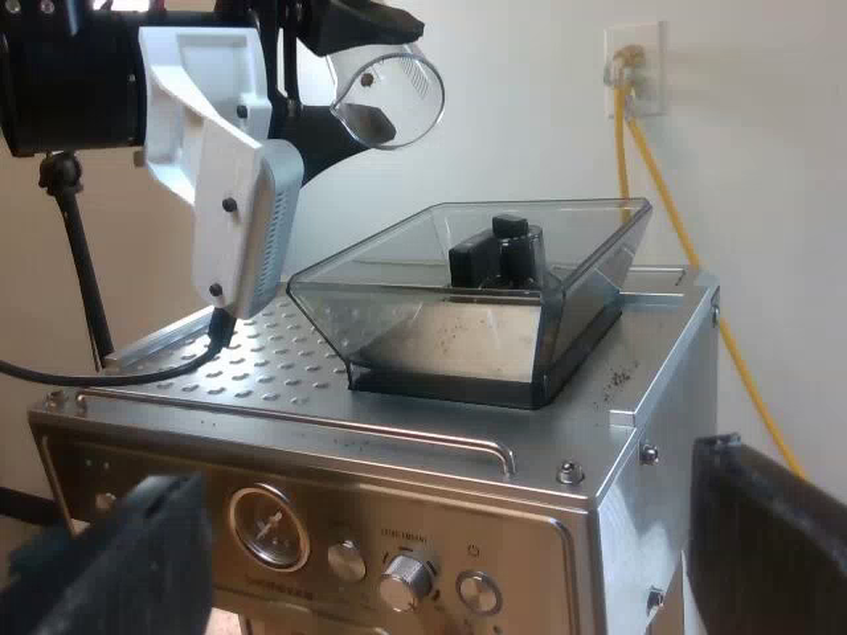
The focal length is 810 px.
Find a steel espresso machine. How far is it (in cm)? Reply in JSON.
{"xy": [440, 443], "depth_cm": 31.4}
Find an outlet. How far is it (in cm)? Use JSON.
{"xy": [649, 95], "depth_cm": 107.7}
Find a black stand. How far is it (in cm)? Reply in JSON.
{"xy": [60, 171], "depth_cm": 130.3}
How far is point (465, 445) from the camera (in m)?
0.307
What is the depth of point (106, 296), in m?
1.649
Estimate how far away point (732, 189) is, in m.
1.066
